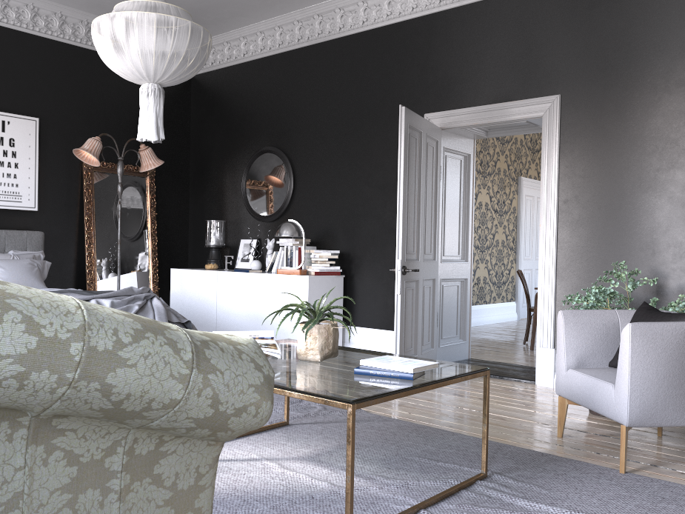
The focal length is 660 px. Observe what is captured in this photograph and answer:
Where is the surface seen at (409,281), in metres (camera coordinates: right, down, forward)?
(0.58, 0.22, 5.74)

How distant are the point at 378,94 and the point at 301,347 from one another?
4242 mm

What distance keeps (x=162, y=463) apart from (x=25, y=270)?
237 inches

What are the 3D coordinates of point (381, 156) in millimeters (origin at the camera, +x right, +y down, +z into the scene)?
(406, -1059, 6943)

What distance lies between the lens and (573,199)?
560 cm

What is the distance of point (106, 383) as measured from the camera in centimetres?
111

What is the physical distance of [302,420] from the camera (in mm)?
4370

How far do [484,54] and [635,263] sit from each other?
7.79ft

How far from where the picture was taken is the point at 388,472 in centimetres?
337

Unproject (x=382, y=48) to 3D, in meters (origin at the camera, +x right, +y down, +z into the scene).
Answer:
(0.42, -2.20, 6.94)

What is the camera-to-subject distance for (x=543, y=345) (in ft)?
18.9

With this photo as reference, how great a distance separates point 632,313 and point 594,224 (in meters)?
1.49

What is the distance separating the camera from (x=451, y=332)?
6824 millimetres

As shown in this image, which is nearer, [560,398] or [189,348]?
[189,348]

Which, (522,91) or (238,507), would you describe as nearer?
(238,507)

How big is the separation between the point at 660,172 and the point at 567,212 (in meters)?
0.80

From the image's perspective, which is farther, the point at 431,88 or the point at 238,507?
the point at 431,88

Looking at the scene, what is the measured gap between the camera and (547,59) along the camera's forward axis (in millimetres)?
5758

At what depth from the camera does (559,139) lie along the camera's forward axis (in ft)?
18.6

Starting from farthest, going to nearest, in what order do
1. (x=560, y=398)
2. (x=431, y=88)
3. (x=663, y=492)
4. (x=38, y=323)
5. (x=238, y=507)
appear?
(x=431, y=88) > (x=560, y=398) > (x=663, y=492) > (x=238, y=507) > (x=38, y=323)

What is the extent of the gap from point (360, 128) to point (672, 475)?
187 inches

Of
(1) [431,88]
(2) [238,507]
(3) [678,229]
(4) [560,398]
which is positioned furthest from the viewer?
(1) [431,88]

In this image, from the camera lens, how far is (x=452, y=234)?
680cm
